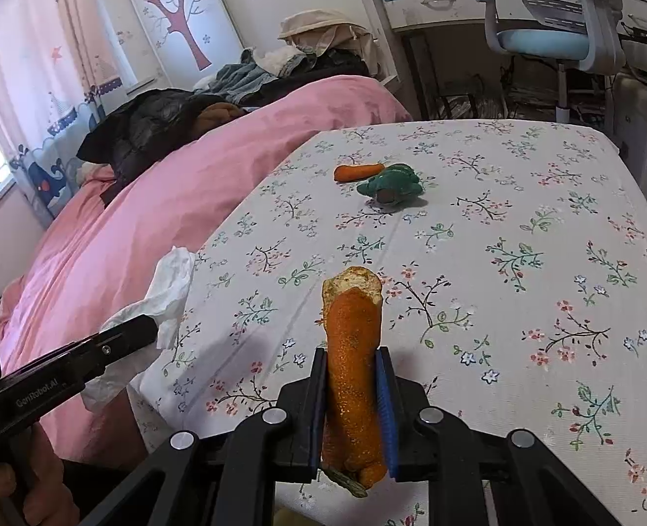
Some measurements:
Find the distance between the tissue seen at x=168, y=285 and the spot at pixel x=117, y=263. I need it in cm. Straight-line distance, the tissue seen at x=168, y=285 to the spot at pixel x=117, y=263: 27.2 centimeters.
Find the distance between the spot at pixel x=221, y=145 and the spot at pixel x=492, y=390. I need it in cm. Straight-line distance, the spot at pixel x=221, y=145 to the spot at pixel x=492, y=390: 57.6 centimeters.
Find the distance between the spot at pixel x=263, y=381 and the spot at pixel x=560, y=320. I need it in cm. Straight-line distance, the spot at pixel x=263, y=381 to the spot at pixel x=560, y=320: 20.0 centimeters.
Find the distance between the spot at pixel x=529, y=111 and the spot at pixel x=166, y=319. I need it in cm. Straight-line distance, the spot at pixel x=529, y=111 to the spot at pixel x=166, y=319: 146.9 centimeters.
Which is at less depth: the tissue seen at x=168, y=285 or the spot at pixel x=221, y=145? Checking the tissue seen at x=168, y=285 against the spot at pixel x=221, y=145, the one with less depth is the tissue seen at x=168, y=285.
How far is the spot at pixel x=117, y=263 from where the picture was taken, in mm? The distance from the camera to the spot at pixel x=117, y=263 is 362 millimeters.
